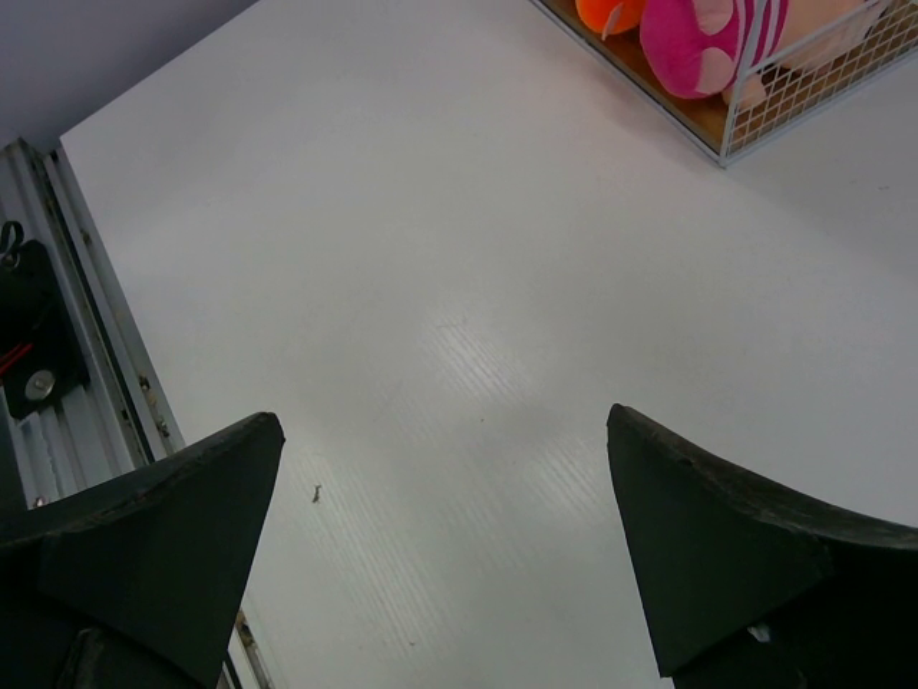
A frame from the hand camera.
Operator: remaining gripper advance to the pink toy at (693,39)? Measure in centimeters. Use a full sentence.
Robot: In the pointing direction, the distance still to close between the jaws and the pink toy at (693,39) is 30.0 centimeters.
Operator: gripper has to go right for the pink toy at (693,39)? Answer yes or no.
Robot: Yes.
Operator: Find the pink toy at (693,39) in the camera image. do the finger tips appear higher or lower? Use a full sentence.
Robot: In the camera image, the finger tips appear lower than the pink toy at (693,39).
